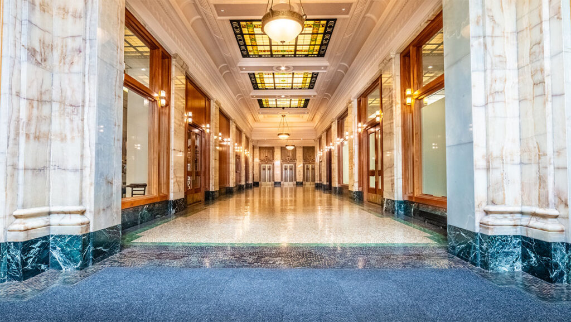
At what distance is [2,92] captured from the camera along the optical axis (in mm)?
2371

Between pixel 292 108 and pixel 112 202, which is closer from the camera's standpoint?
pixel 112 202

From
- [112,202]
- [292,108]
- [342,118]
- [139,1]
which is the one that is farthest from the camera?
[292,108]

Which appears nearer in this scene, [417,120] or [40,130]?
[40,130]

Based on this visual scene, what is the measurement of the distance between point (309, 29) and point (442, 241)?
590 centimetres

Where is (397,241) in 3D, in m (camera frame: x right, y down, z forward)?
(1.35, 0.97, 3.57)

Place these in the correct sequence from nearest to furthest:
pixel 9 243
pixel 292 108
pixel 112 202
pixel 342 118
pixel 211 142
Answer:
pixel 9 243
pixel 112 202
pixel 211 142
pixel 342 118
pixel 292 108

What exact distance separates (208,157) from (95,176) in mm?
6943

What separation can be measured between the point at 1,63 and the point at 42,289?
182 centimetres

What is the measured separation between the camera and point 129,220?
4.64 m

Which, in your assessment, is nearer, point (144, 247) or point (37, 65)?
point (37, 65)

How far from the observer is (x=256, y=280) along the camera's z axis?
7.48 feet

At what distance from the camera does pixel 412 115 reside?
5746 millimetres

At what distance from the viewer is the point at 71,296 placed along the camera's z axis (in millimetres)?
2025

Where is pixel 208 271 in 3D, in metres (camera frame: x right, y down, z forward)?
(-0.66, 0.94, 2.51)

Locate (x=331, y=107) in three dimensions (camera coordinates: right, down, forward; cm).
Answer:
(213, -246, 1367)

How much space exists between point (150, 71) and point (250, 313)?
17.7 ft

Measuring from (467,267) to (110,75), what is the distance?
3.88 m

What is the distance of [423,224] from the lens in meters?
4.77

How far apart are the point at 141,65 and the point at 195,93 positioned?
9.40 feet

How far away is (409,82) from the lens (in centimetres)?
593

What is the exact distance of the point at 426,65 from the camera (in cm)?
538

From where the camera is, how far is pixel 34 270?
8.16 feet
